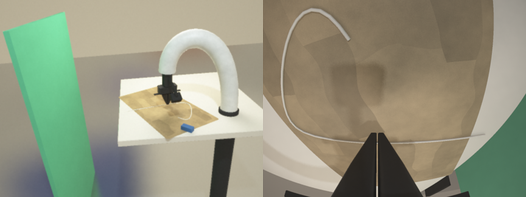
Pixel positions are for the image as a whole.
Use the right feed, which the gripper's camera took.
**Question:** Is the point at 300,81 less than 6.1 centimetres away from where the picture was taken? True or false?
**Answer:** false

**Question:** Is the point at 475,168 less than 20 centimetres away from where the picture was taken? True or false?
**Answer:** false

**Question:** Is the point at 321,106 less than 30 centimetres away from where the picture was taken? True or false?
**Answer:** true

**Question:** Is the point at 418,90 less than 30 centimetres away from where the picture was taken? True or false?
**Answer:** true

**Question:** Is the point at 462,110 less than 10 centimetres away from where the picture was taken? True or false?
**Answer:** false

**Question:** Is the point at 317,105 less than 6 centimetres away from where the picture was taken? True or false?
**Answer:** false

